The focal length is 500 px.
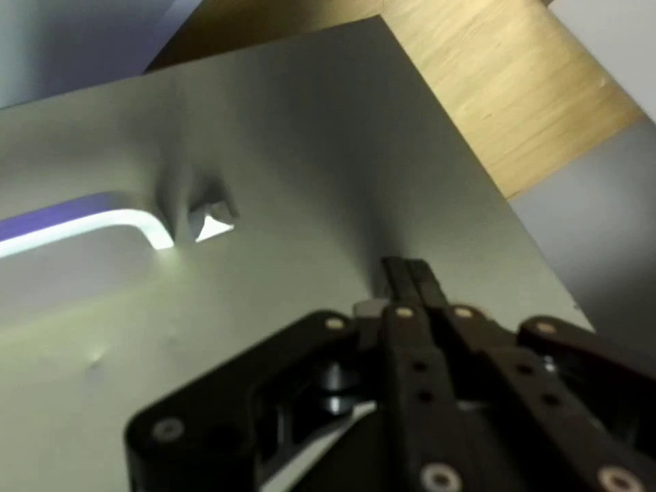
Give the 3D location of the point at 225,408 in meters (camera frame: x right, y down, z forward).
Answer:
(-0.019, 0.029, 0.090)

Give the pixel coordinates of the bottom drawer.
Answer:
(272, 286)

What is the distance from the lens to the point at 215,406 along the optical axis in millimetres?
90

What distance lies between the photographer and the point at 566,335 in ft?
0.393

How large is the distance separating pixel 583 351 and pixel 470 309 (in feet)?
0.090

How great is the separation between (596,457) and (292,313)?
0.107 m

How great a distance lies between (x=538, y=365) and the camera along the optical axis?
0.101 m

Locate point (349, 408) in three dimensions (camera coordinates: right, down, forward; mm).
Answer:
(5, 41, 125)

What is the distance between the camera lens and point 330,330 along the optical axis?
0.382 ft

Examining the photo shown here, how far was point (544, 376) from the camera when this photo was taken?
9.8cm

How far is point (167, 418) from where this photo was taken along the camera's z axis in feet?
0.284

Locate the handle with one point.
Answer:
[20, 232]

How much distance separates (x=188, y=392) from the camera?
93mm

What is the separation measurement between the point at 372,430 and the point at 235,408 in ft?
0.082

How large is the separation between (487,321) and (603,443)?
50 millimetres

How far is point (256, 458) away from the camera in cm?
9.0
